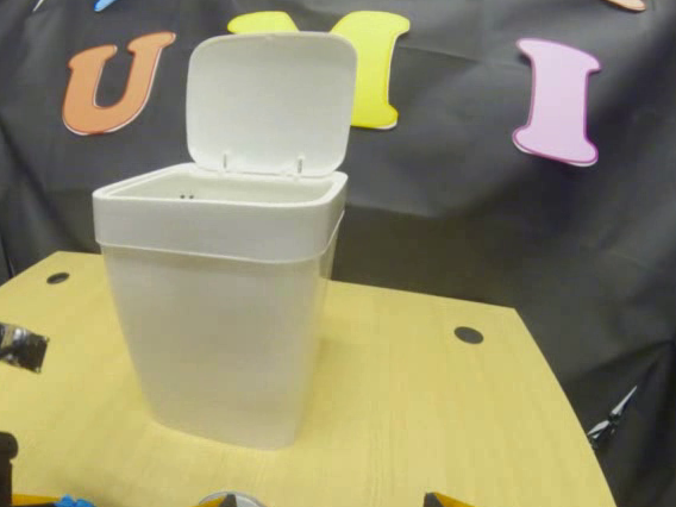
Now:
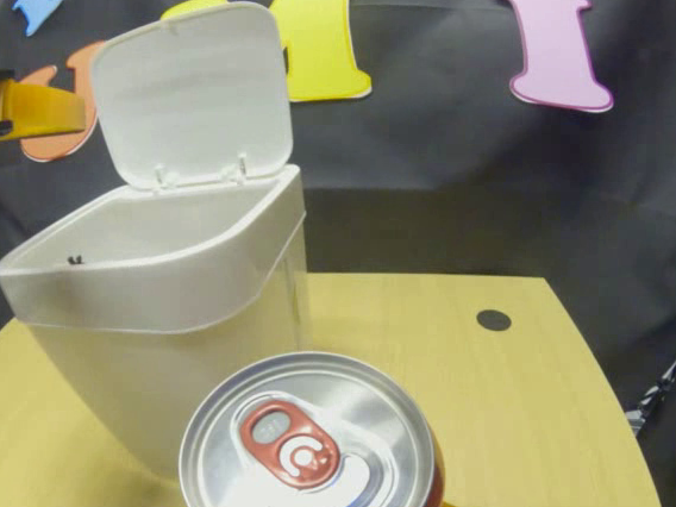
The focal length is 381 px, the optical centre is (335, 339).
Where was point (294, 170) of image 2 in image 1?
[342, 177]
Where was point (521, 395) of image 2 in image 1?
[490, 394]
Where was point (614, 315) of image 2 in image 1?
[575, 346]
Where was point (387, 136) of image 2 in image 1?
[402, 166]
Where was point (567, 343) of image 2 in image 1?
[531, 359]
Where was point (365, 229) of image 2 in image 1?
[367, 245]
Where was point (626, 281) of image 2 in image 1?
[589, 316]
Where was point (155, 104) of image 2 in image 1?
[240, 100]
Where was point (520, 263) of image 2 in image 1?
[495, 293]
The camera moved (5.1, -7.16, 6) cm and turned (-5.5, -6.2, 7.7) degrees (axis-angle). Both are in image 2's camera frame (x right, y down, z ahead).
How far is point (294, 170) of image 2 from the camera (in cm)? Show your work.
In image 1: (342, 177)
Lens distortion: too large to triangulate
Estimated depth ~ 28.5 cm
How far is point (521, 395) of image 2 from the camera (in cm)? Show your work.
In image 1: (490, 394)
Lens distortion: too large to triangulate
Estimated depth ~ 42.4 cm
